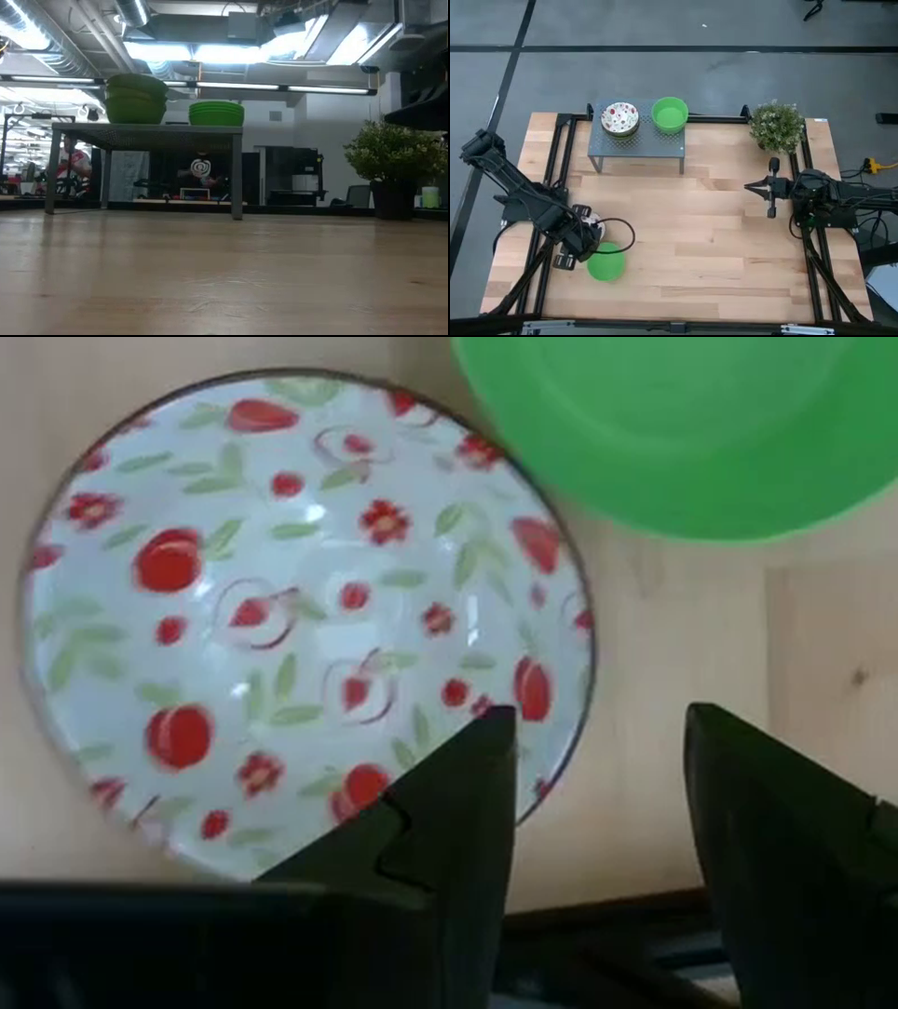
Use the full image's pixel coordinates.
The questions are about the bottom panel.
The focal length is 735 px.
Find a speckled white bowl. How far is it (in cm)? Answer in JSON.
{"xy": [306, 627], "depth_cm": 18.5}
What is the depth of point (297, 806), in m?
0.175
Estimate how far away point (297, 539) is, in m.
0.179
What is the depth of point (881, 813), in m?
0.068
